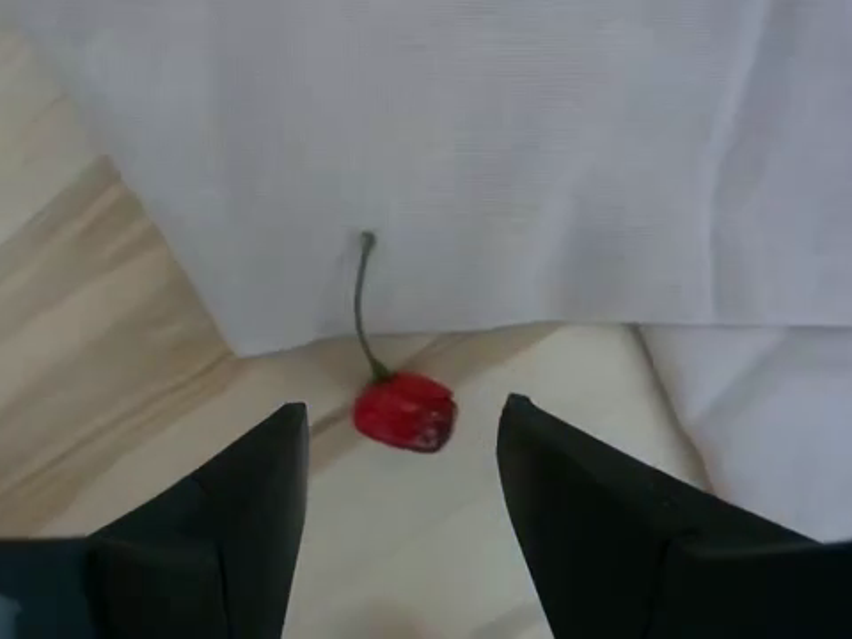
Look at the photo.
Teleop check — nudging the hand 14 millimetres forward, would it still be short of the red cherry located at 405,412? yes
